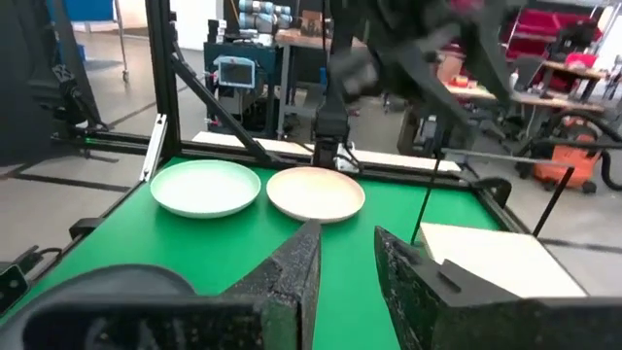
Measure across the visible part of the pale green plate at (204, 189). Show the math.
True span ≈ 18.8 cm
Opposite edges: (151, 189), (259, 189)
Apparent span = 259 - 151 = 108 px
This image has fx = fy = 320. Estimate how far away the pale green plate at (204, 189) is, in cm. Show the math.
Distance = focal length × true span / apparent span = 320 × 18.8 / 108 = 55.7 cm
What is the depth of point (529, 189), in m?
2.539
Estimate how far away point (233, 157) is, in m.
0.726
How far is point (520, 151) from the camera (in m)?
2.812
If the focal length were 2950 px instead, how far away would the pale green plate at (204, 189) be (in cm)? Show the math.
Distance = focal length × true span / apparent span = 2950 × 18.8 / 108 = 513.5 cm
